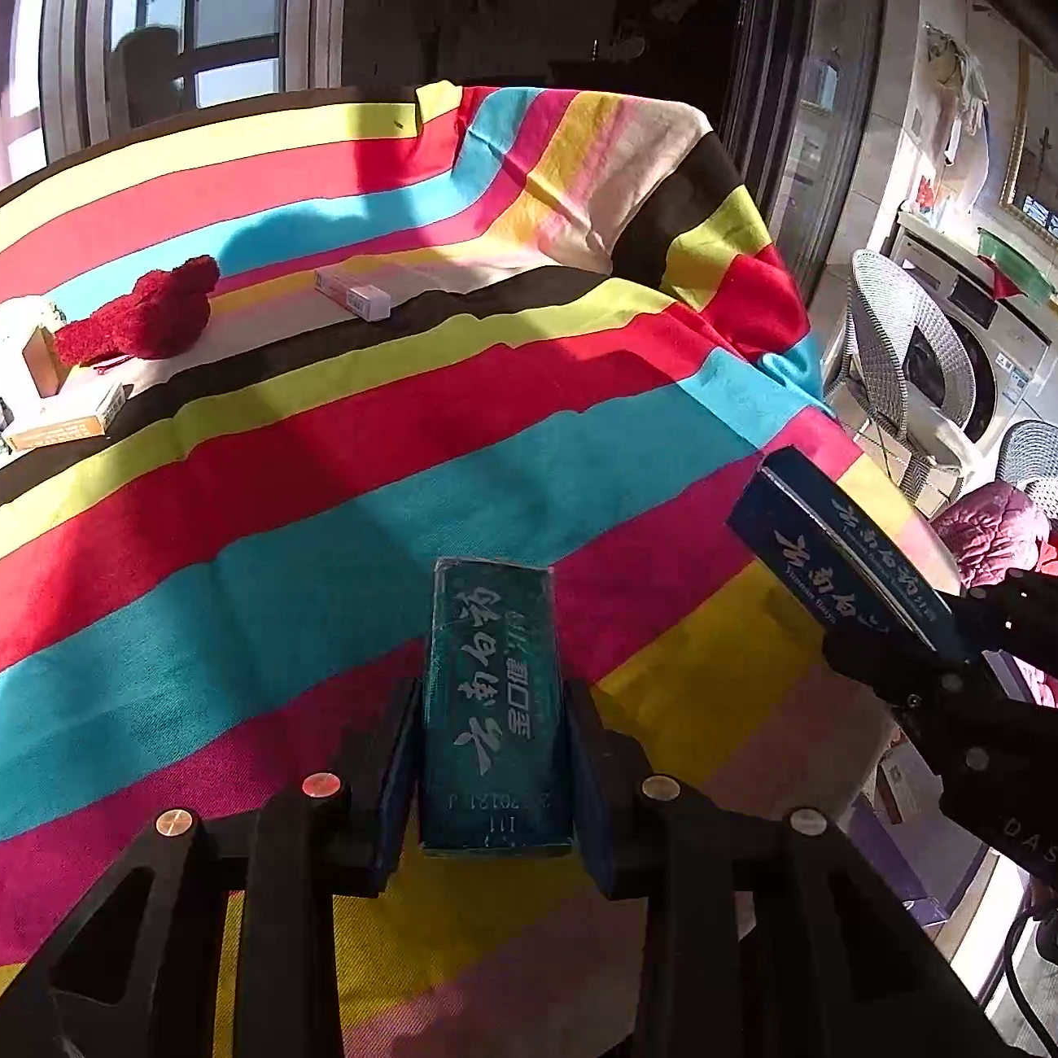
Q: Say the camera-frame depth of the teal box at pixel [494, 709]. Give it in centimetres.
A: around 10.1cm
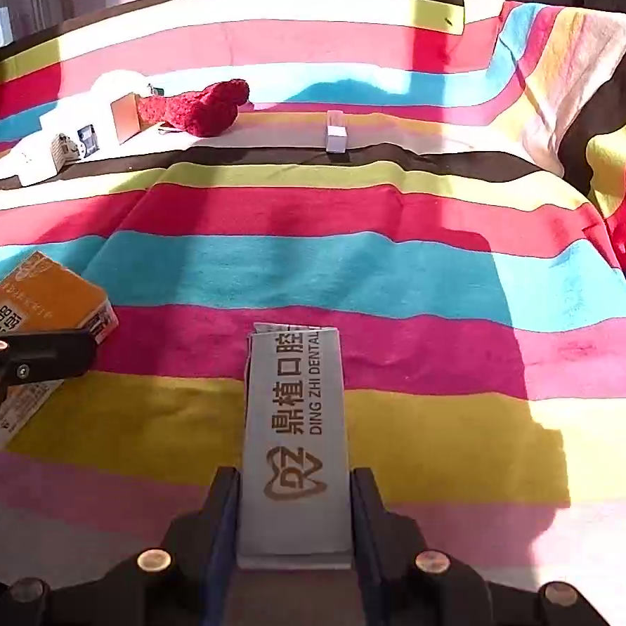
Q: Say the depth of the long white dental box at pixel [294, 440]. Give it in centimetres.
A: around 12.2cm
